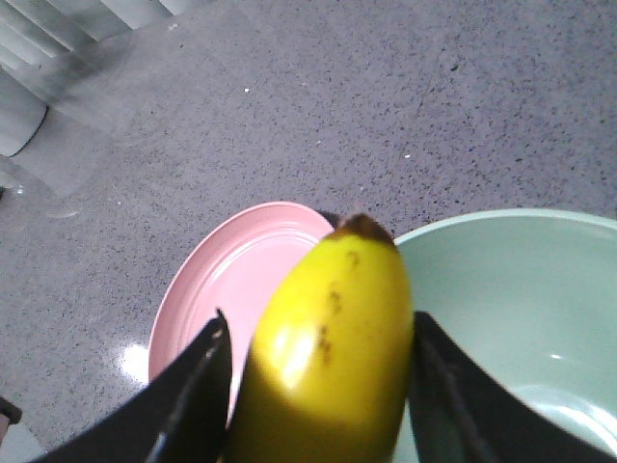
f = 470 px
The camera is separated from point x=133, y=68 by 867 mm.
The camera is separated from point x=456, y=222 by 202 mm.
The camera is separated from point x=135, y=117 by 745 mm.
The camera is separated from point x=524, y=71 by 350 mm.
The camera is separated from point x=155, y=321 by 414 mm.
